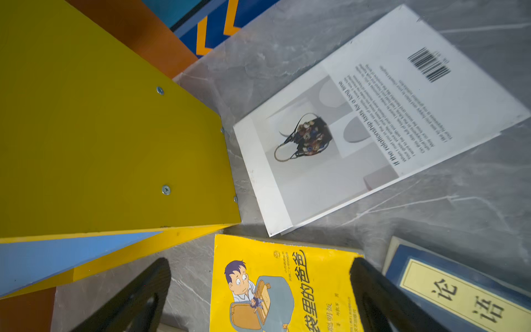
Treating the picture as a map oriented with north at the top, which is further south: the yellow cartoon book or the barcode?
Options: the yellow cartoon book | the barcode
Answer: the yellow cartoon book
Pushing the yellow cartoon book in a straight line until it touches the barcode: which way does the yellow cartoon book travel in the camera's view, left or right?
Options: right | left
Answer: right
Moving the barcode which way, right or left, would make it less off-centre in the picture?
Options: right | left
Answer: left
